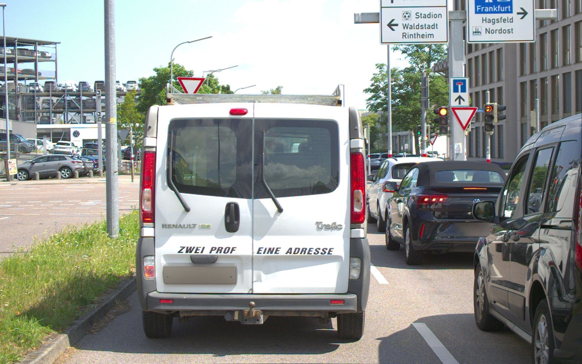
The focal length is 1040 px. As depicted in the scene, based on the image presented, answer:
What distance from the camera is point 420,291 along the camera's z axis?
39.8ft

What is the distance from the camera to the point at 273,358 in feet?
26.2

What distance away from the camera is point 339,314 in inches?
311

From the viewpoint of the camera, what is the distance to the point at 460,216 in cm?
1442

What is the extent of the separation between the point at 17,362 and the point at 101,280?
3.46 meters

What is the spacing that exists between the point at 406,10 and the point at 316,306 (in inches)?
966

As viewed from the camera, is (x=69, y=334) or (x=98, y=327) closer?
(x=69, y=334)

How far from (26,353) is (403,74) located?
67904 millimetres

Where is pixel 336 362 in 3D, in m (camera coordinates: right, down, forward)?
(0.36, 1.38, 7.89)

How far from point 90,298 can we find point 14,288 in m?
0.97

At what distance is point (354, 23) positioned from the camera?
3178 centimetres

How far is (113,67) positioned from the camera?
16.1 meters

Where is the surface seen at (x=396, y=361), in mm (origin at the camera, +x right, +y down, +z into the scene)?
(819, 1380, 7879)

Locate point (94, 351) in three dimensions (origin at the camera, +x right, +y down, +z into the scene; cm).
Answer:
(-154, 136, 821)

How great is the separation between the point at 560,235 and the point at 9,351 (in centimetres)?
384

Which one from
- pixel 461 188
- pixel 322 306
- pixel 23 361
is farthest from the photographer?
pixel 461 188

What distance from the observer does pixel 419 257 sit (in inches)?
584

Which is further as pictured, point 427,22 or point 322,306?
point 427,22

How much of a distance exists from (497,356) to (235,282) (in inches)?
85.5

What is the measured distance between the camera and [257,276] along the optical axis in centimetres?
801

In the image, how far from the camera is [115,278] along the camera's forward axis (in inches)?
457

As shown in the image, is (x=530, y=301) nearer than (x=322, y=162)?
Yes

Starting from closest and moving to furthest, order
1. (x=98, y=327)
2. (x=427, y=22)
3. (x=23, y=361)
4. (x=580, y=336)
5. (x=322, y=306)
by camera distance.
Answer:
(x=580, y=336) < (x=23, y=361) < (x=322, y=306) < (x=98, y=327) < (x=427, y=22)
